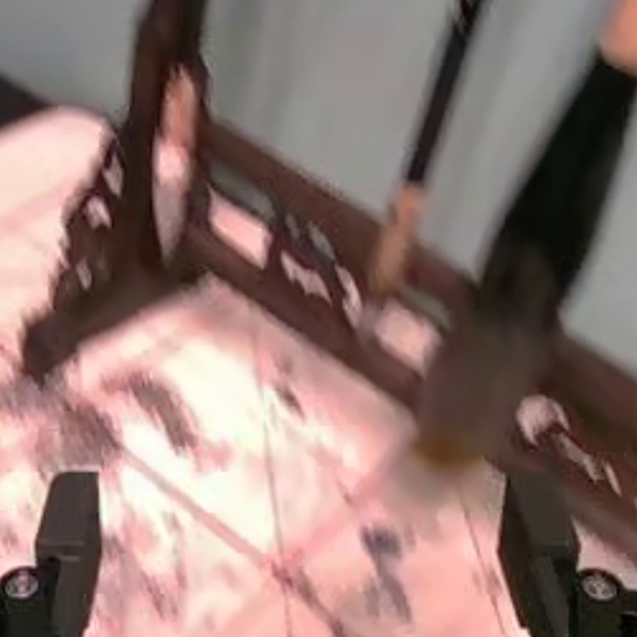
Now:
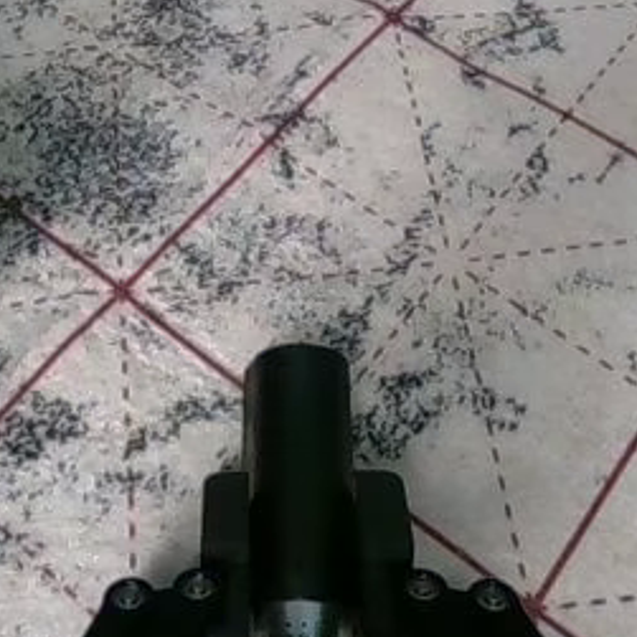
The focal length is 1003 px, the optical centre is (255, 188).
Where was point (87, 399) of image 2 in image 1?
out of view
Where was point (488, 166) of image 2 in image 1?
out of view
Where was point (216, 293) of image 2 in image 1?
out of view
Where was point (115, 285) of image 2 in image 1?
out of view
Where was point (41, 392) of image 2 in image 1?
out of view
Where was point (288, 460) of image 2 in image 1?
out of view
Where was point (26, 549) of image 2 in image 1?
out of view
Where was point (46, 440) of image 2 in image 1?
out of view
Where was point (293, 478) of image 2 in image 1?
out of view
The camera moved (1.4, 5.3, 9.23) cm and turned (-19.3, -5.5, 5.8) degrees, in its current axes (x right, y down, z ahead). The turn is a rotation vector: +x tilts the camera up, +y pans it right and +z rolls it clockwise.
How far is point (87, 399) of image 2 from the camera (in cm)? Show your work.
Same point in image 1: out of view, so can't triangulate
Estimated depth ≈ 19.7 cm
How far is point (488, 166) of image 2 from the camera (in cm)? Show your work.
Same point in image 1: out of view, so can't triangulate
Estimated depth ≈ 22.9 cm
